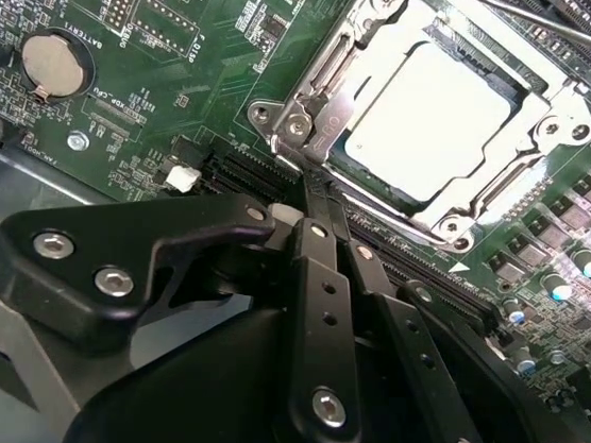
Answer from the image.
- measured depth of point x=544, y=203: 15.9 cm
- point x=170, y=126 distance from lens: 15.1 cm
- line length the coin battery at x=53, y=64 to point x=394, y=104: 11.2 cm
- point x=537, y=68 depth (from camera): 13.4 cm
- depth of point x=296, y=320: 7.9 cm
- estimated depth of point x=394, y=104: 13.5 cm
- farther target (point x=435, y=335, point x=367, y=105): point x=367, y=105
